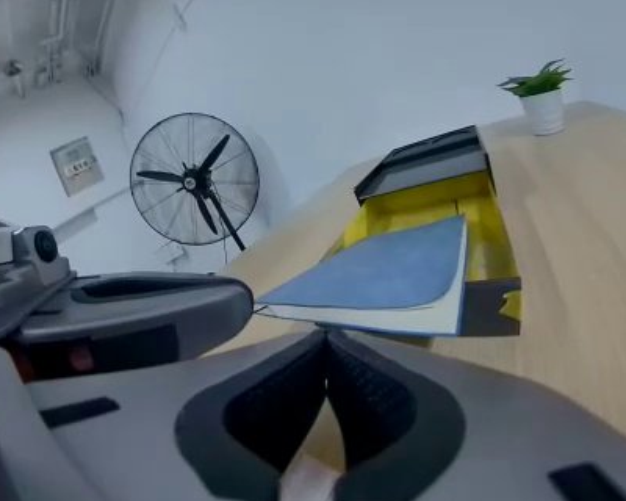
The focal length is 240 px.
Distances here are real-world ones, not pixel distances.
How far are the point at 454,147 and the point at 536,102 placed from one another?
26.1 cm

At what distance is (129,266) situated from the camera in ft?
7.370

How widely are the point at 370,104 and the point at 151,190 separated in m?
1.224

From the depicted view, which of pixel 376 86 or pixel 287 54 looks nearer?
pixel 376 86

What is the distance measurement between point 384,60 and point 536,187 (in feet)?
2.487

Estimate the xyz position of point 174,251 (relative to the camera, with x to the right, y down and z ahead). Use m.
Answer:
(-1.521, 0.042, 2.439)

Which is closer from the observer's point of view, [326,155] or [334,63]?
[334,63]

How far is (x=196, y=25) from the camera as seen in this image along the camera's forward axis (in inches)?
37.09

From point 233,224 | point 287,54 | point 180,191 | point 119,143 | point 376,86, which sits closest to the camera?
point 376,86

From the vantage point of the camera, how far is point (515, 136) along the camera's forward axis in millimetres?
421

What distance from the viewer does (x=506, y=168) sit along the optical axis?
0.331m

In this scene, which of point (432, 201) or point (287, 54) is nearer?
point (432, 201)

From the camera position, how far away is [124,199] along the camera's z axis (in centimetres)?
212.0

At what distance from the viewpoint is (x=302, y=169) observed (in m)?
1.180

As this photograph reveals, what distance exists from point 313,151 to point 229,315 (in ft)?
3.605

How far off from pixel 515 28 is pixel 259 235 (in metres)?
1.776

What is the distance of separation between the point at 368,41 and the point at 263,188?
3.262 feet

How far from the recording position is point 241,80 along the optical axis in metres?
1.032

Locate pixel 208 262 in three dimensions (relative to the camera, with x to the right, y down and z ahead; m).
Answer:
(-1.039, 0.134, 2.301)

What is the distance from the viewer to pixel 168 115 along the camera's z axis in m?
1.509

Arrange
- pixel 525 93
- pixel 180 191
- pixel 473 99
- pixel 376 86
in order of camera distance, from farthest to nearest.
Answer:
1. pixel 180 191
2. pixel 376 86
3. pixel 473 99
4. pixel 525 93

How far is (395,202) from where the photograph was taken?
35.4cm

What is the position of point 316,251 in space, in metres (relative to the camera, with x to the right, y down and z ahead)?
(0.007, 0.002, 0.420)
